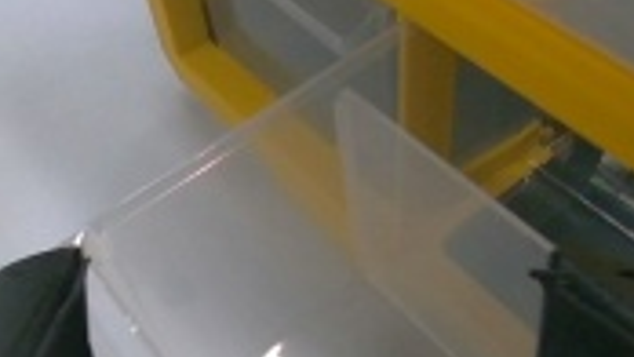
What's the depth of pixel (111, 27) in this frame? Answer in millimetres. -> 366 mm.
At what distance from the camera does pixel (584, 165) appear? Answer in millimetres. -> Pixel (584, 165) sits about 255 mm away.
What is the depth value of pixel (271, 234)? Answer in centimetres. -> The camera is 20.0 cm from pixel (271, 234).
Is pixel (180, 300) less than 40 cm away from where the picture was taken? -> Yes
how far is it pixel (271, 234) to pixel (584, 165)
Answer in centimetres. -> It comes to 11.0 cm.
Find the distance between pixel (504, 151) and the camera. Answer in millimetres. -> I'd say 250 mm.
